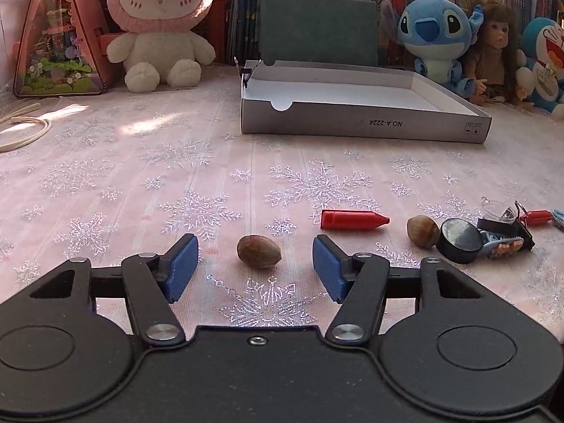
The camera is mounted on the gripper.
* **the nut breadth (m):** 0.023
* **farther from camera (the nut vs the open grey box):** open grey box
